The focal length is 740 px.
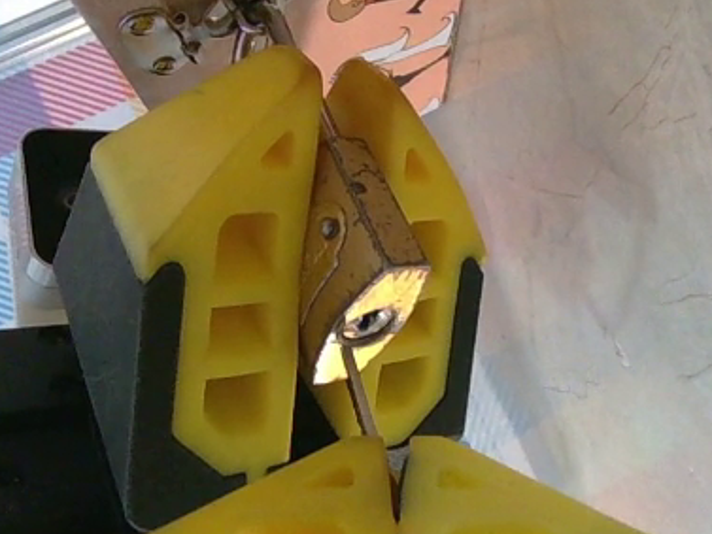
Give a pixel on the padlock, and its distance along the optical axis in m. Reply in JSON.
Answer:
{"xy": [363, 282], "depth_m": 0.104}

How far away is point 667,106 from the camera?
0.13 metres

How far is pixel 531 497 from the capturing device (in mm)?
76

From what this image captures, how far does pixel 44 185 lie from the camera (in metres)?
0.18

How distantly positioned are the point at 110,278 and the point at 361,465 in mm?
51

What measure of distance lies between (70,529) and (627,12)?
5.16 inches

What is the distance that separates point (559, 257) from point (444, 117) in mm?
72

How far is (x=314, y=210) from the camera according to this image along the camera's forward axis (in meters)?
0.11

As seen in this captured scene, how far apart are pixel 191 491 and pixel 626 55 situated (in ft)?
0.34

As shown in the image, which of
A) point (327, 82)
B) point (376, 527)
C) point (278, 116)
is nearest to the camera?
point (376, 527)

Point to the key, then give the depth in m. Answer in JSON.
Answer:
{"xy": [356, 395], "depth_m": 0.121}

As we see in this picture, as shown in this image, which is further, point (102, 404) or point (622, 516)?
point (622, 516)

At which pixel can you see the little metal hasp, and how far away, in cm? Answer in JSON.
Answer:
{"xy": [212, 8], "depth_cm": 14.3}

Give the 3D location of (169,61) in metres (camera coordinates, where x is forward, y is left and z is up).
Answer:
(0.152, 0.039, 0.043)

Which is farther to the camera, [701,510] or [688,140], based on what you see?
[701,510]

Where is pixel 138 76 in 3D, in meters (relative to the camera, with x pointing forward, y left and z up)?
(0.154, 0.045, 0.040)

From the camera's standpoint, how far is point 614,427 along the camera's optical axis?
0.25m

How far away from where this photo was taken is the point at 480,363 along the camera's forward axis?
439 millimetres

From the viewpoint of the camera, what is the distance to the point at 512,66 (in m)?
0.18

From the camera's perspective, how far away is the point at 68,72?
844 mm
